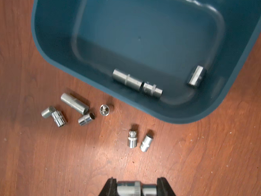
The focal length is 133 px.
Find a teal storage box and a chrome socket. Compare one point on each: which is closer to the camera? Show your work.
Teal storage box: at (53, 35), depth ≈ 19.6 cm
Chrome socket: at (128, 194), depth ≈ 8.3 cm
Comparison: 8.3 < 19.6
Closer: chrome socket
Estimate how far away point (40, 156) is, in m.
0.269
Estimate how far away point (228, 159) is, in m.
0.201
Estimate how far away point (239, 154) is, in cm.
19.7
